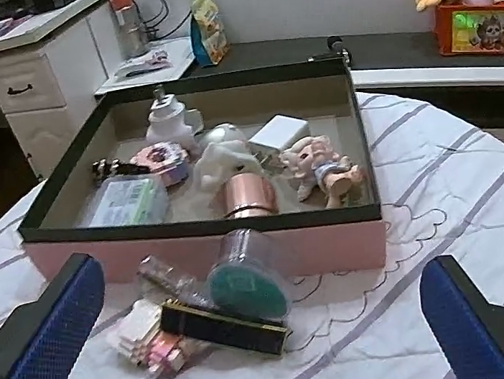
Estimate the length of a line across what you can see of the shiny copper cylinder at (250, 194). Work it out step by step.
Actual size ≈ 3.8 cm
Endpoints: (223, 197), (275, 192)
Size in pixels = √((275 - 223)² + (197 - 192)²) = 52 px
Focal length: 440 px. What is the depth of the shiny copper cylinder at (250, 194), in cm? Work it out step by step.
Depth = focal length · actual size / size in pixels = 440 · 3.8 / 52 = 32.2 cm
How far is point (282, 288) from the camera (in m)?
0.26
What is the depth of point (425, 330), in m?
0.24
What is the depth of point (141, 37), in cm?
154.8
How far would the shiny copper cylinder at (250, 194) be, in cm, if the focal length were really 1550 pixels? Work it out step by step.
Depth = focal length · actual size / size in pixels = 1550 · 3.8 / 52 = 113.3 cm
